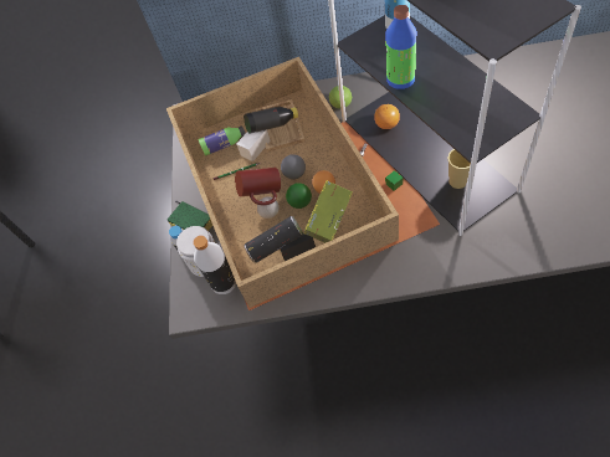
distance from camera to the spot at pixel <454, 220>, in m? around 1.43 m
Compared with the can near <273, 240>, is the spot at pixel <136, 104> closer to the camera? no
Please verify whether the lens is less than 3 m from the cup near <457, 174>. yes
